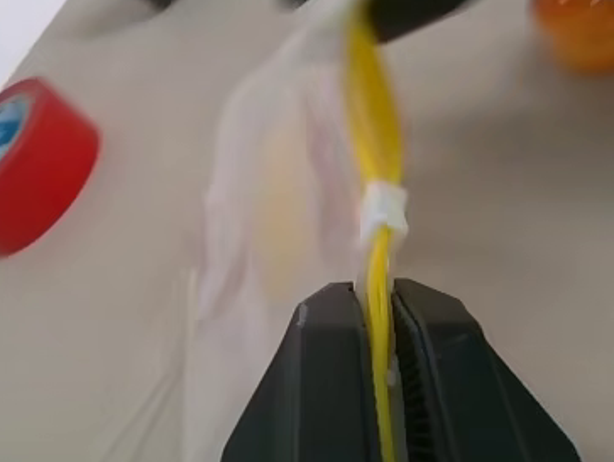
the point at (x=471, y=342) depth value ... 3 in
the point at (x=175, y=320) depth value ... 11 in
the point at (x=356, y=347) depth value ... 3 in
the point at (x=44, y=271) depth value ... 15 in
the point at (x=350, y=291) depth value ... 3 in
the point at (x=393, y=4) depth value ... 7 in
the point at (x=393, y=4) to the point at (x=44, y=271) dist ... 11 in
